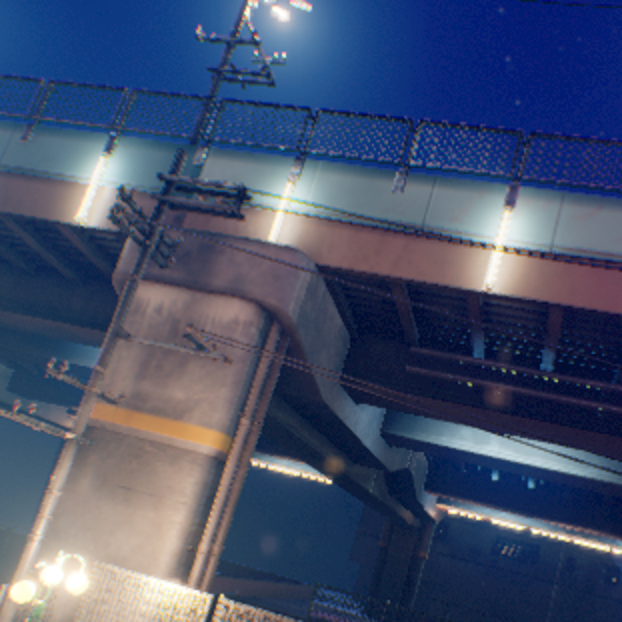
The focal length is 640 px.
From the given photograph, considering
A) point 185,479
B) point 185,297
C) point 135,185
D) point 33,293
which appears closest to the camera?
point 185,479

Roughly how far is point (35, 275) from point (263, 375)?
11.0m

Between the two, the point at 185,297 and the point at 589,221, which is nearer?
the point at 589,221

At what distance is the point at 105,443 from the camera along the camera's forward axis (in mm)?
13577

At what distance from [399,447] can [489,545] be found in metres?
30.4

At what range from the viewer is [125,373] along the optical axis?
1409 cm

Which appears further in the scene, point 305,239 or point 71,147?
point 71,147

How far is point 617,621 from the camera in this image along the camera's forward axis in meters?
42.8

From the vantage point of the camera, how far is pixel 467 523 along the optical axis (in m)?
49.4

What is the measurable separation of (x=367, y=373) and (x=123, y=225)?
23.7 feet

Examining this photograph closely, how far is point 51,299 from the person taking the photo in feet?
69.3

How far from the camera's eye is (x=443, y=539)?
50.1 metres

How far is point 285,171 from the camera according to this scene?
1603 cm

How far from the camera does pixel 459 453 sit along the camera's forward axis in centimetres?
2124

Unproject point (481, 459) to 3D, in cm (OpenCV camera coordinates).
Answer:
(590, 512, 2110)

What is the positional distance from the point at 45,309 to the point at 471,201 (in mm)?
13466

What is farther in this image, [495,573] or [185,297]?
[495,573]

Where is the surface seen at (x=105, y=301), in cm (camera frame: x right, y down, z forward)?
(-595, -8, 2050)

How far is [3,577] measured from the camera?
774 inches

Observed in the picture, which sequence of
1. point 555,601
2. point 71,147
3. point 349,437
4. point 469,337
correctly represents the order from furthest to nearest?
point 555,601, point 349,437, point 71,147, point 469,337

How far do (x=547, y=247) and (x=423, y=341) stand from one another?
15.2 feet

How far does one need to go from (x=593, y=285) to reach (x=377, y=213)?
16.3ft

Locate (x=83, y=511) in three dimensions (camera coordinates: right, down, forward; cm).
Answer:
(-451, 407, 1306)
